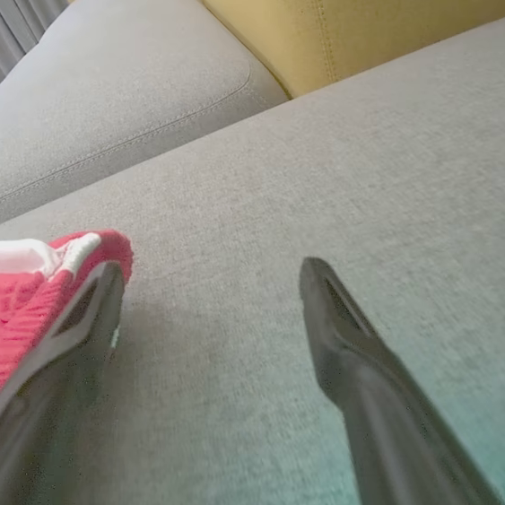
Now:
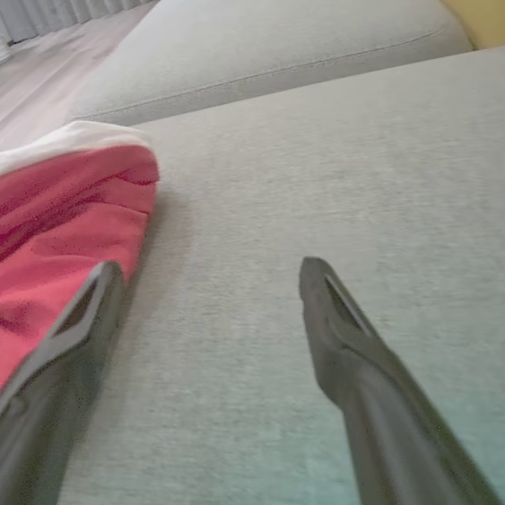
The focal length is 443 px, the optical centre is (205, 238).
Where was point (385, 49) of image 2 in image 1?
[196, 115]
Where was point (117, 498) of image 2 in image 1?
out of view
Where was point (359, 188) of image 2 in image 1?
hidden
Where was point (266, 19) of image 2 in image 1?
[82, 100]
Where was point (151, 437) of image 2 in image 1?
out of view
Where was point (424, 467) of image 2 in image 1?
on the gripper
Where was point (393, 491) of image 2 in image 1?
on the gripper
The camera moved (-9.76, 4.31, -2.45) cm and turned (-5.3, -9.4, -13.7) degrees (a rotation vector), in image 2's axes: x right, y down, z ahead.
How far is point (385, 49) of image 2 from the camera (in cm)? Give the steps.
Same point in image 1: (196, 115)
Lens distortion: small
Corrected for the turn = (196, 115) rotated by (5.3, 9.4, 13.7) degrees = (305, 78)
Disparity in x = 305 − 385 = -80 px
Pixels from centre = 305 − 205 = 100 px
Depth = (focal length × move right − pixels from centre × move ahead) ÷ disparity = (443 × (-9.76) − 100 × (-2.45)) ÷ (-80) = (-4323.68 − (-245)) ÷ (-80) = -4078.68 ÷ (-80) = 51.0 cm
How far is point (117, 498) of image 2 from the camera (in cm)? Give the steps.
Same point in image 1: out of view, so can't triangulate
Estimated depth ≈ 14.3 cm
